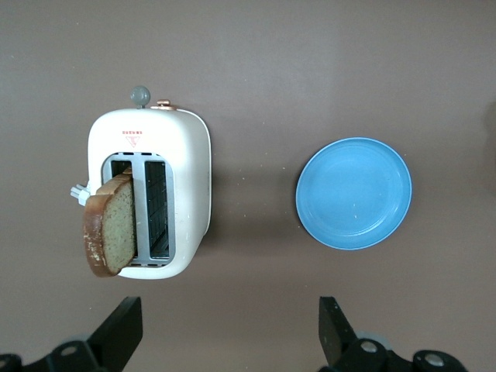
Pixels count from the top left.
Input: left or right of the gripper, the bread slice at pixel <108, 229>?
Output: left
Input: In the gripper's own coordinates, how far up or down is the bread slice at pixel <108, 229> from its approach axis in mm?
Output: up by 6
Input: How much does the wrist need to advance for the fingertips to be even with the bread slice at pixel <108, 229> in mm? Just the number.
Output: 158
